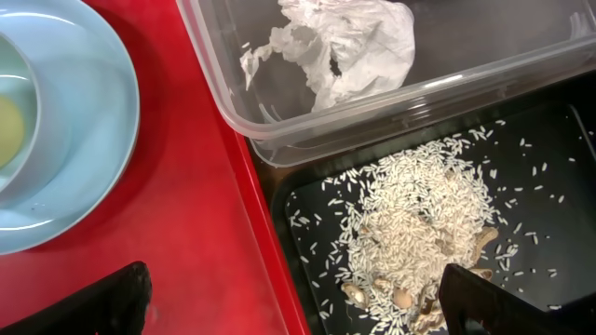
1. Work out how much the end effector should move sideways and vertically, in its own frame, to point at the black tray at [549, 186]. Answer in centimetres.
right 19.5; down 3.9
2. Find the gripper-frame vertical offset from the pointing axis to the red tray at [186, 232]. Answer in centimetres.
down 5.9
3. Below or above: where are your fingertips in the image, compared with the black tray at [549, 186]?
below
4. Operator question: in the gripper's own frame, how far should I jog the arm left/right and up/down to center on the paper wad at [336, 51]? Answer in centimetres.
right 2.4; up 5.9
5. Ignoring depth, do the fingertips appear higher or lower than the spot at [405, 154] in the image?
lower
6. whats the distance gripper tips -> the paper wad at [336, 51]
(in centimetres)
13.7
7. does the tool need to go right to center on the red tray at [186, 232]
no
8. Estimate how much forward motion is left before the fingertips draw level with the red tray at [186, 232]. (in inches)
4.0
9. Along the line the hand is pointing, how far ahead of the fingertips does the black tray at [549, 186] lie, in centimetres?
13.3
